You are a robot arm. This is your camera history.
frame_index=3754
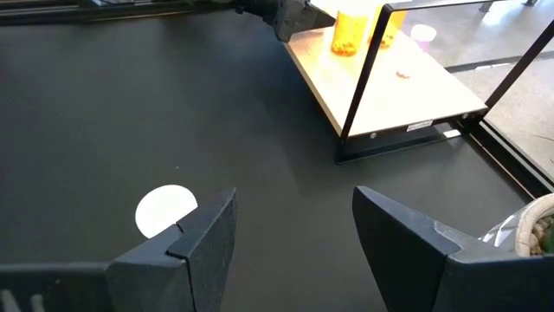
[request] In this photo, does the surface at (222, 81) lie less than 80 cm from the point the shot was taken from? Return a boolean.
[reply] true
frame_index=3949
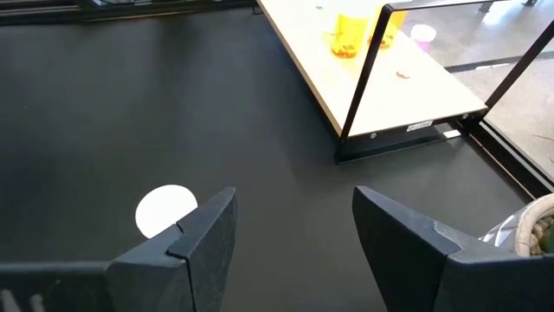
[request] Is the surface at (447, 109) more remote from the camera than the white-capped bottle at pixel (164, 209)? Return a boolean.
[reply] true
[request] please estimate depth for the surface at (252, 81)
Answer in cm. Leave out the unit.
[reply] 42.7
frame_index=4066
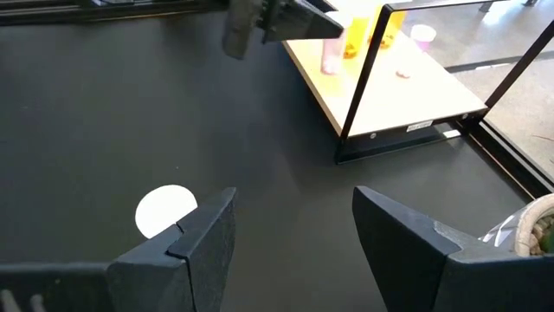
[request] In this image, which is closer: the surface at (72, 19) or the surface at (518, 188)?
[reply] surface at (518, 188)
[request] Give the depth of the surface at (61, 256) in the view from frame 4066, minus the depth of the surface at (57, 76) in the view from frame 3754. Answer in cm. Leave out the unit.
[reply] -16.2
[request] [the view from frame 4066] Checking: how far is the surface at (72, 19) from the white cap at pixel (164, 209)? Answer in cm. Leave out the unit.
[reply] 47.2
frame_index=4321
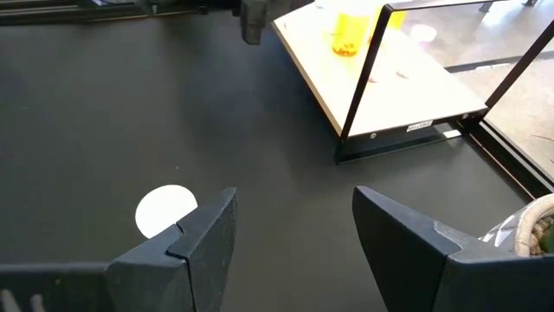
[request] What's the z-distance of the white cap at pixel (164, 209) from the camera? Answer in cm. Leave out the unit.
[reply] 28.3
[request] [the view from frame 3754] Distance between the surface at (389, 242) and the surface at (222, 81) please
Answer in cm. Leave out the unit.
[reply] 38.6
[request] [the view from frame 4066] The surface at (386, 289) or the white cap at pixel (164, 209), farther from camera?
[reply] white cap at pixel (164, 209)
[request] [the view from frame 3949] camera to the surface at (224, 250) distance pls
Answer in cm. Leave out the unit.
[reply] 8.5
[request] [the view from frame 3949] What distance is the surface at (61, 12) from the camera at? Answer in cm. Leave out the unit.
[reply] 51.7
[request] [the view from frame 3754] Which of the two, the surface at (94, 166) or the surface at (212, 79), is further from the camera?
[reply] surface at (212, 79)
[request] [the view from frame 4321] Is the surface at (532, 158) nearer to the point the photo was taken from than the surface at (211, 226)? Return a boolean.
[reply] false
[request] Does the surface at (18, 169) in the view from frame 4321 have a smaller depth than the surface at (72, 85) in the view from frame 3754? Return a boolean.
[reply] true
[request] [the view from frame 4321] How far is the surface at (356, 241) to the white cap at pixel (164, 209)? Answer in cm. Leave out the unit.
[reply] 19.3
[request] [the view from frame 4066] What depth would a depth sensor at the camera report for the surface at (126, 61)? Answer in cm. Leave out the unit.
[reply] 44.3
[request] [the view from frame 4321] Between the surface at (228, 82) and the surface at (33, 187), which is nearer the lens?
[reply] surface at (33, 187)
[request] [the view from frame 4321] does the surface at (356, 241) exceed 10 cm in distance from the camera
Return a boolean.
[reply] true
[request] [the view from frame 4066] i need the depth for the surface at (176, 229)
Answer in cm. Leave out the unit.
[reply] 7.0
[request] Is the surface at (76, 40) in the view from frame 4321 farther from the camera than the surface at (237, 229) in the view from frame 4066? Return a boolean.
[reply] true
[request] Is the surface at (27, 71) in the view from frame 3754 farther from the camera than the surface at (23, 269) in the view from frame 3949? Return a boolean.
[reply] true
